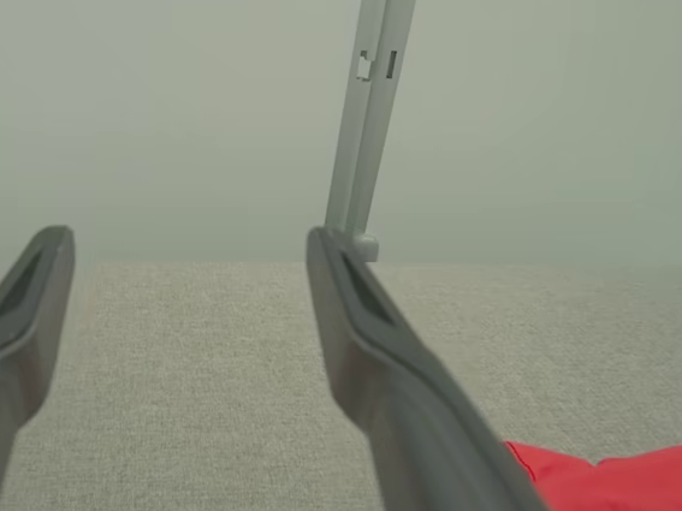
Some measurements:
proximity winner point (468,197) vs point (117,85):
point (117,85)
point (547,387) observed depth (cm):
41.4
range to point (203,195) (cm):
76.1
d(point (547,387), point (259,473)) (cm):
20.0
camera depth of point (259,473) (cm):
30.2
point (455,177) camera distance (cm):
87.8
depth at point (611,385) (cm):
43.3
